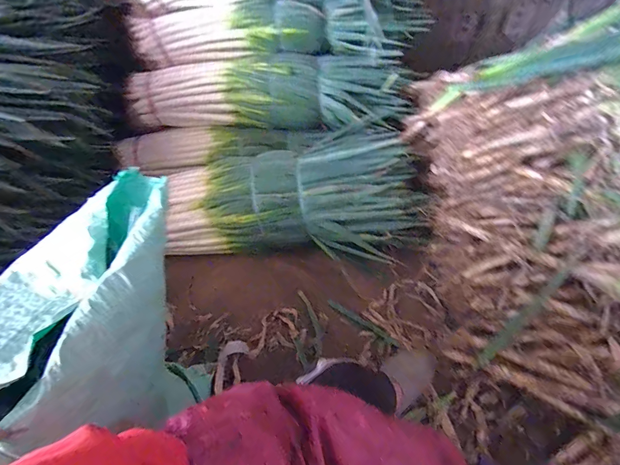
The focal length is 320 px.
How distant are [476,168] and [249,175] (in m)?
0.596

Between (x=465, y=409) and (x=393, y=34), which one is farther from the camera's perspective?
(x=393, y=34)

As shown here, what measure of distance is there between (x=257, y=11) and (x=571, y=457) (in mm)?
1427

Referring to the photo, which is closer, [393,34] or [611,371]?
[611,371]

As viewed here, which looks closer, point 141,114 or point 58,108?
point 58,108

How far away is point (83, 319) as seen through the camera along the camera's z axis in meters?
0.366

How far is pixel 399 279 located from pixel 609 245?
46.3 centimetres

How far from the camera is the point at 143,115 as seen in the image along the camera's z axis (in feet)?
3.768

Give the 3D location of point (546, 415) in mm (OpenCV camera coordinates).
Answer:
(494, 382, 676)

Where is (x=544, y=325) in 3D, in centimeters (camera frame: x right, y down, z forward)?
(53.3, 21.2, 73.7)

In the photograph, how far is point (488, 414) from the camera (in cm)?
71.7

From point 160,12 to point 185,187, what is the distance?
0.653 m

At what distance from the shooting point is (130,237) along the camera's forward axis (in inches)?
16.57

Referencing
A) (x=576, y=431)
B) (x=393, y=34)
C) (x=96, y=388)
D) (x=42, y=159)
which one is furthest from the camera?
(x=393, y=34)

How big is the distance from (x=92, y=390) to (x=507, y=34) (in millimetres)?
2020

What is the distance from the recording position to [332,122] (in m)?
1.116

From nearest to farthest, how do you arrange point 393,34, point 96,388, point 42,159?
1. point 96,388
2. point 42,159
3. point 393,34

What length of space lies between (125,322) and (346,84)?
3.235ft

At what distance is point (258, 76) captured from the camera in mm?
1064

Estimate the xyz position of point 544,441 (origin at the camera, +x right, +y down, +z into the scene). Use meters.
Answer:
(0.479, 0.427, 0.661)

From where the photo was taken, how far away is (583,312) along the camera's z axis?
2.354ft

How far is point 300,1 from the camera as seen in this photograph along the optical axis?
41.66 inches

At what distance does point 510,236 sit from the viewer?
78.2 centimetres
